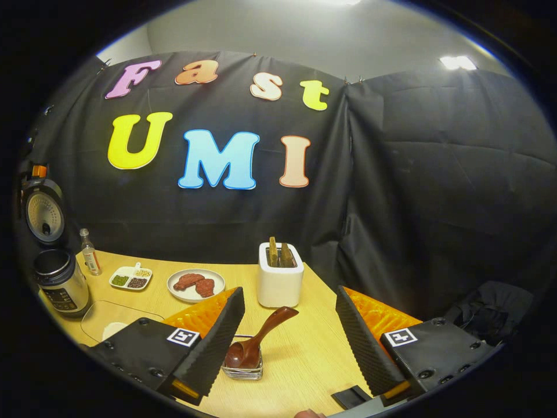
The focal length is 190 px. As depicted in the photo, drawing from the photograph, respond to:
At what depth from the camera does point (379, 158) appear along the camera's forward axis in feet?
2.848

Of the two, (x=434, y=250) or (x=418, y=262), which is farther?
(x=418, y=262)

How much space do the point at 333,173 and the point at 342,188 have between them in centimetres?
11.3

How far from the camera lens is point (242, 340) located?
1.130ft

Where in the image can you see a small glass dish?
(244, 373)

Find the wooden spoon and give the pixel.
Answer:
[257, 339]

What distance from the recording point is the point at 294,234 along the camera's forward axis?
3.385 feet

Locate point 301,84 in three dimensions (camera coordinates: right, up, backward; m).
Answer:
(0.134, 0.937, -0.972)

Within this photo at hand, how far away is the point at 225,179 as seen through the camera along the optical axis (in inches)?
33.60

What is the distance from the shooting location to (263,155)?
918 mm

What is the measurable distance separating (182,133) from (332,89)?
41.48 inches

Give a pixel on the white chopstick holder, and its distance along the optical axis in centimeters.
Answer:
(279, 284), 47.7 centimeters

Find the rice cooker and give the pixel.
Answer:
[58, 279]

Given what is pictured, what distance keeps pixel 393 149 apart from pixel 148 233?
129.8 cm

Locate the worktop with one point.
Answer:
(319, 354)

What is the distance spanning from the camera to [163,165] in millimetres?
722

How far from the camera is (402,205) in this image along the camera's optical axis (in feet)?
2.433

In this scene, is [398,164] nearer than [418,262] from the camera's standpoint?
No

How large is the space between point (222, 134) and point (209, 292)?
0.779 meters

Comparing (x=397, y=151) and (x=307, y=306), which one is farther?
(x=397, y=151)

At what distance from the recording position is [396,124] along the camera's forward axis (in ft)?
2.502

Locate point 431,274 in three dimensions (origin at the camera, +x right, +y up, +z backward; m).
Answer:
(0.666, -0.330, -0.564)
